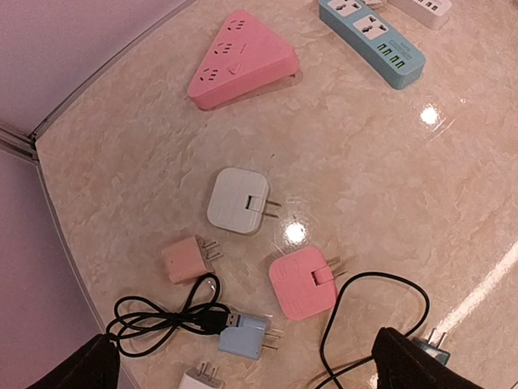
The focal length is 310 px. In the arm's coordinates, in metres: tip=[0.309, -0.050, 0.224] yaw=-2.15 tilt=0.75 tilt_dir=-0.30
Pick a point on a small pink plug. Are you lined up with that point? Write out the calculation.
Small pink plug: at (188, 257)
Where the gripper would land if lowered vertically: (295, 303)
Offset right in the image ≈ -0.105 m
Offset up in the image ≈ 0.047 m
Image right, in the arm's axes = (cos(yaw), sin(yaw)) = (cos(-2.15), sin(-2.15)) = (-0.547, -0.837)
Image up, in the arm's axes = (-sin(yaw), cos(yaw)) = (0.837, -0.547)
Move = offset right × image right + offset up × image up = -0.105 × (-0.547, -0.837) + 0.047 × (0.837, -0.547) = (0.097, 0.062) m
New position = tip + move = (0.309, -0.050) + (0.097, 0.062) = (0.406, 0.012) m
Distance to move = √(0.097² + 0.062²) = 0.115 m
Lined up (within 0.02 m)? 0.115 ≥ 0.02, so no
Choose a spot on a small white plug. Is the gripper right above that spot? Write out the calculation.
Small white plug: at (199, 388)
Where the gripper would land if lowered vertically: (295, 303)
Offset right in the image ≈ -0.098 m
Offset up in the image ≈ -0.093 m
Image right, in the arm's axes = (cos(yaw), sin(yaw)) = (cos(-2.15), sin(-2.15)) = (-0.547, -0.837)
Image up, in the arm's axes = (-sin(yaw), cos(yaw)) = (0.837, -0.547)
Move = offset right × image right + offset up × image up = -0.098 × (-0.547, -0.837) + (-0.093) × (0.837, -0.547) = (-0.024, 0.133) m
New position = tip + move = (0.309, -0.050) + (-0.024, 0.133) = (0.285, 0.083) m
Distance to move = √((-0.024)² + 0.133²) = 0.135 m
Lined up (within 0.02 m)? 0.135 ≥ 0.02, so no
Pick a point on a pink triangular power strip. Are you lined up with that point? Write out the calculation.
Pink triangular power strip: at (248, 57)
Where the gripper would land if lowered vertically: (295, 303)
Offset right in the image ≈ -0.031 m
Offset up in the image ≈ 0.267 m
Image right, in the arm's axes = (cos(yaw), sin(yaw)) = (cos(-2.15), sin(-2.15)) = (-0.547, -0.837)
Image up, in the arm's axes = (-sin(yaw), cos(yaw)) = (0.837, -0.547)
Move = offset right × image right + offset up × image up = -0.031 × (-0.547, -0.837) + 0.267 × (0.837, -0.547) = (0.240, -0.120) m
New position = tip + move = (0.309, -0.050) + (0.240, -0.120) = (0.549, -0.170) m
Distance to move = √(0.240² + (-0.120)²) = 0.268 m
Lined up (within 0.02 m)? 0.268 ≥ 0.02, so no
